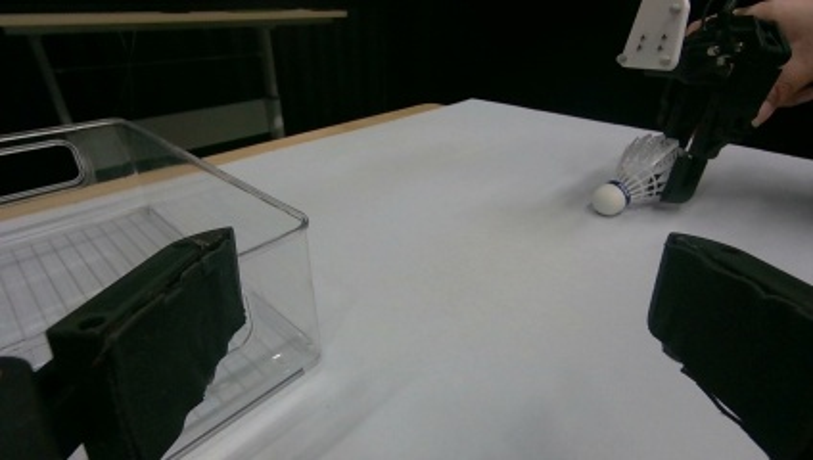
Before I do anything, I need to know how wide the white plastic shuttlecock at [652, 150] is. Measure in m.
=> Just about 0.039 m.
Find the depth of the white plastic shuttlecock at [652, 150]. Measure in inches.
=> It's 13.8 in away.
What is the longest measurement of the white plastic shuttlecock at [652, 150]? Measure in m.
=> 0.081 m or so.
